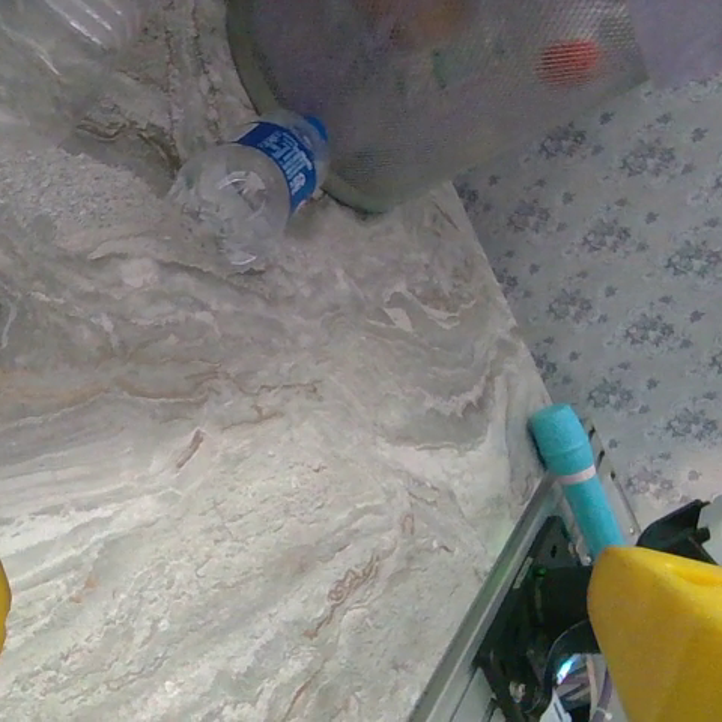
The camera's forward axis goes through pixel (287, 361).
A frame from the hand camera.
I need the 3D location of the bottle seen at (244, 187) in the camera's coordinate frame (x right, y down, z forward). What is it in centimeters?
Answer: -2.3, -9.4, 31.7
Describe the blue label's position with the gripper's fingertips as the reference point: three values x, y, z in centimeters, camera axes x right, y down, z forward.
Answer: -1.0, -15.6, 22.7
